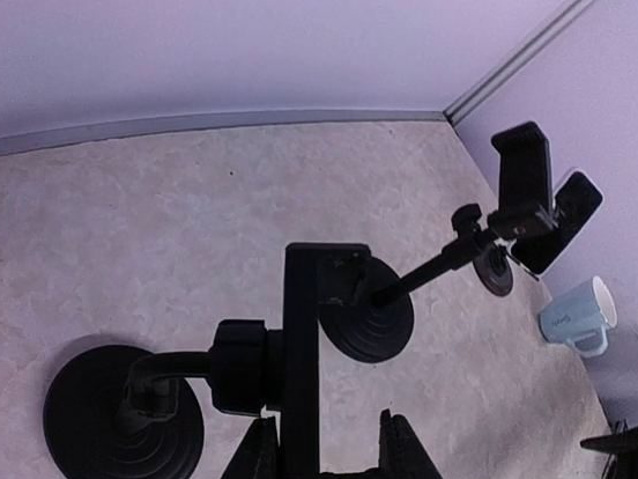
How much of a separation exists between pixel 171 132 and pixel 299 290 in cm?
33.0

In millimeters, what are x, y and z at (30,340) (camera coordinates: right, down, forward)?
(-200, 71, 229)

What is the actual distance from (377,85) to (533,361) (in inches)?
18.34

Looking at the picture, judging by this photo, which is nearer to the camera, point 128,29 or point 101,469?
point 101,469

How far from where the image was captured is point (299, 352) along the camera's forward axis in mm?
96

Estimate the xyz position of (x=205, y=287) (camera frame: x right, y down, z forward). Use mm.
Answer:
(-93, 39, 325)

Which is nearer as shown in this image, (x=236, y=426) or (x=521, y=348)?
(x=236, y=426)

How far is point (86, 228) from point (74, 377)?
12.2cm

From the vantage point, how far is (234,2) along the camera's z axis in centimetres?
30.7

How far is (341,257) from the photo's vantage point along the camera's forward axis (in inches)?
4.49

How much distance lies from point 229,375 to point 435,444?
354 mm

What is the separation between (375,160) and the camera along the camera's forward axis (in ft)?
1.742

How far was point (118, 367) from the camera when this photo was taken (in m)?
0.243

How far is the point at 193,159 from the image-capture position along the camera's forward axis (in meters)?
0.376

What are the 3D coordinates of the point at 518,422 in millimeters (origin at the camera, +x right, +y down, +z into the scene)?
(255, 237, 446)

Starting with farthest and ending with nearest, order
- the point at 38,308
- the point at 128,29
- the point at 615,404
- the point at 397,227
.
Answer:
the point at 615,404, the point at 397,227, the point at 128,29, the point at 38,308

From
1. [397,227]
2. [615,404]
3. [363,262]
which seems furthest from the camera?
[615,404]

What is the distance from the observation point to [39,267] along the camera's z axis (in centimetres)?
25.5

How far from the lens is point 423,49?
51.6 cm

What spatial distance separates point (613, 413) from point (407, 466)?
0.876 meters

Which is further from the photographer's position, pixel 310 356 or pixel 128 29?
pixel 128 29

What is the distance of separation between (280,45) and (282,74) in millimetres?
50

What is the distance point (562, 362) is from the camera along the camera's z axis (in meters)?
0.568
